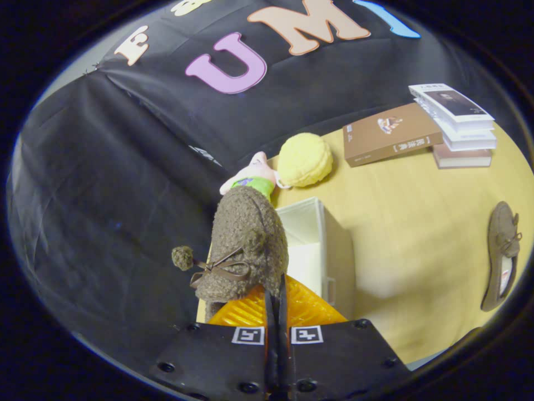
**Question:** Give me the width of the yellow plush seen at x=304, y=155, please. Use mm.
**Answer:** It's about 141 mm across.

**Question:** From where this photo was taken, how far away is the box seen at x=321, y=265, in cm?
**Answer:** 18.8 cm from the camera.

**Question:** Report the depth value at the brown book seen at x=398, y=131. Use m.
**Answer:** The depth is 0.342 m.

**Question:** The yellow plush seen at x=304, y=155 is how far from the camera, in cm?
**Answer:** Approximately 43.7 cm.

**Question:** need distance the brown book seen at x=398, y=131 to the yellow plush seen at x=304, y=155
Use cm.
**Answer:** 25.9 cm

